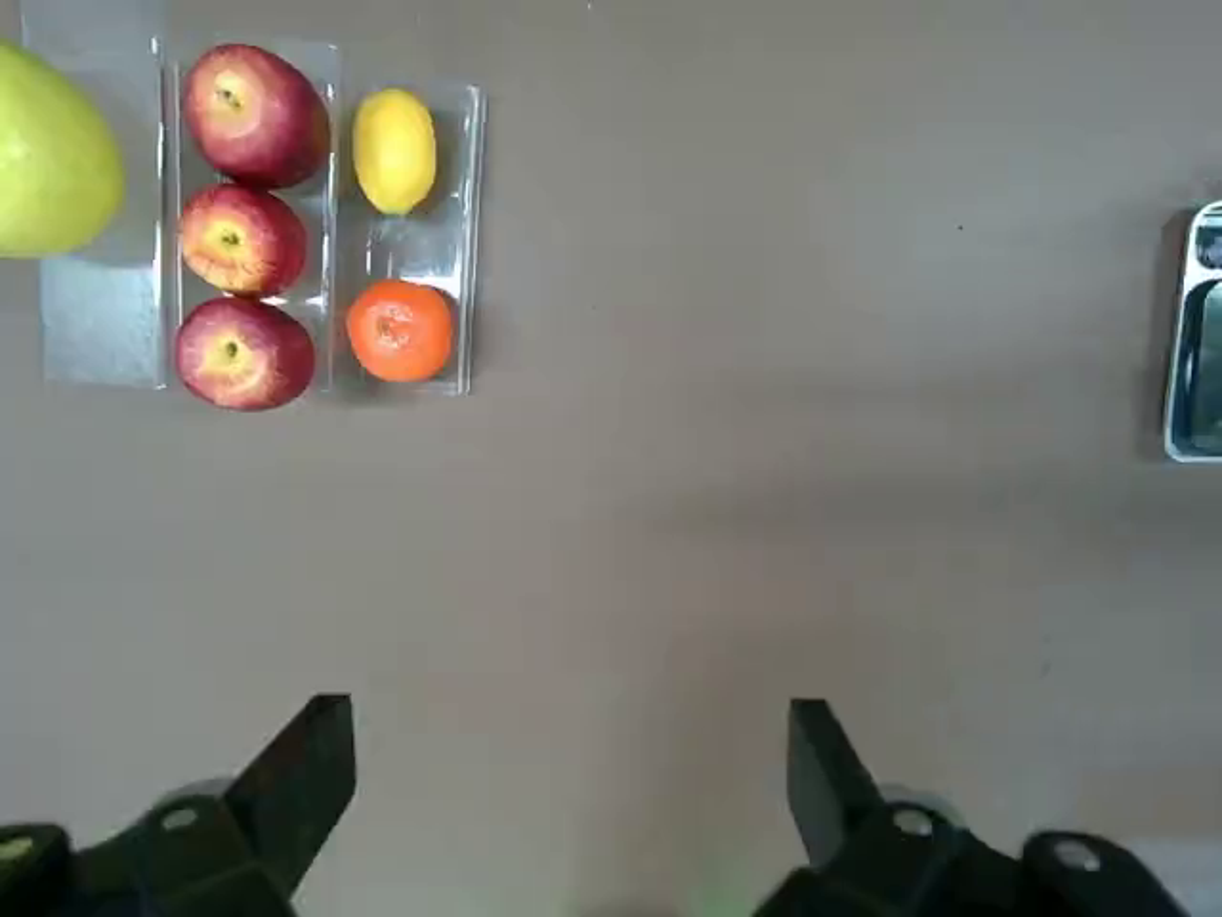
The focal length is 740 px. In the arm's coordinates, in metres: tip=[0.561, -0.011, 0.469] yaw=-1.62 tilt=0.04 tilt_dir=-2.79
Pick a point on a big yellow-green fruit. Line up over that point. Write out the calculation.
Big yellow-green fruit: pixel (56, 161)
Where the gripper would land: (604, 437)
Gap right in the image ~ -0.284 m
Gap up in the image ~ 0.174 m
Image right, in the arm's axes = (cos(yaw), sin(yaw)) = (cos(-1.62), sin(-1.62)) = (-0.049, -0.999)
Image up, in the arm's axes = (-sin(yaw), cos(yaw)) = (0.999, -0.049)
Move = gap right * image right + gap up * image up = -0.284 * (-0.049, -0.999) + 0.174 * (0.999, -0.049) = (0.188, 0.275) m
Target = tip + move = (0.561, -0.011) + (0.188, 0.275) = (0.749, 0.264) m
Length of the move = sqrt(0.188**2 + 0.275**2) = 0.333 m
Lined up to begin with (within 0.02 m)? 0.333 >= 0.02, so no
